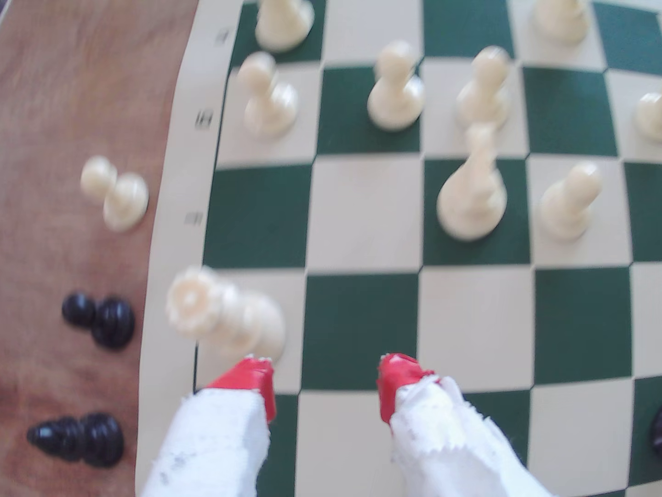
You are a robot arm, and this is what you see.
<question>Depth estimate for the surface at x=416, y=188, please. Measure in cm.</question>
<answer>18.6 cm.</answer>
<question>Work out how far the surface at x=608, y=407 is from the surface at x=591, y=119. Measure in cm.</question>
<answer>10.2 cm.</answer>
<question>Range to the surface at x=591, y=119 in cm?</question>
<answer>18.2 cm.</answer>
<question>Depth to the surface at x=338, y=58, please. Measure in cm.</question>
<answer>20.3 cm.</answer>
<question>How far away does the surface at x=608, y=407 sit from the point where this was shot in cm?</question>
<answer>15.6 cm.</answer>
